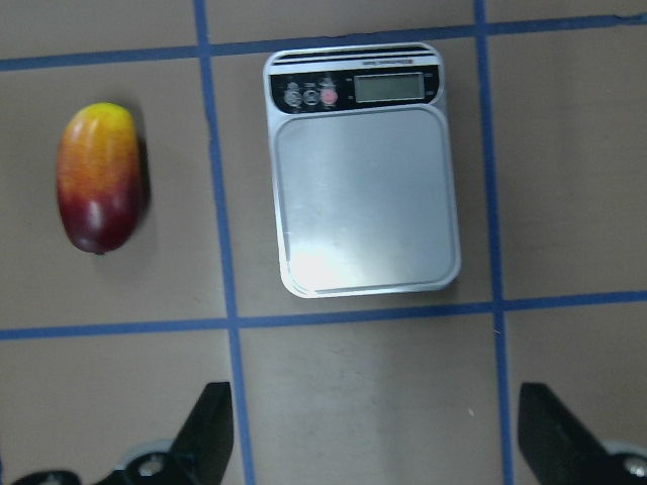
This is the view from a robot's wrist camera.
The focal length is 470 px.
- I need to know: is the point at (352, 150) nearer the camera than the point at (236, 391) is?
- Yes.
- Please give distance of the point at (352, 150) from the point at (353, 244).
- Around 7.7 cm, point to point.
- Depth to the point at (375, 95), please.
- 38.1 cm or so.
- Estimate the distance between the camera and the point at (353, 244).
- Close to 39.1 cm.
